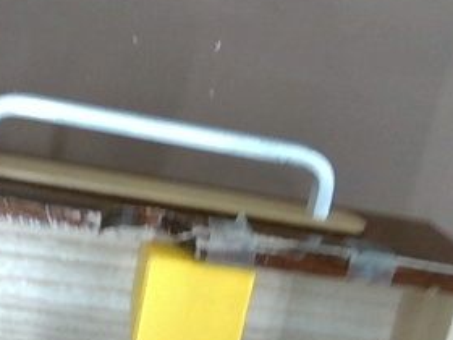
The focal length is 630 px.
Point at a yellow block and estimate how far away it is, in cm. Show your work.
Position in the image: (188, 313)
Endpoints: (133, 296), (245, 315)
Size in the image = √((245 - 133)² + (315 - 296)²) = 114 px
Physical size ≈ 5.0 cm
Depth = focal length × physical size / size in the image = 630 × 5.0 / 114 = 27.6 cm
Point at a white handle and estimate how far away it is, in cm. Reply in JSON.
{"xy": [8, 106], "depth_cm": 26.7}
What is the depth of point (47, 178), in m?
0.266
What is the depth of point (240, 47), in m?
0.415
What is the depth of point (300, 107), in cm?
43.2
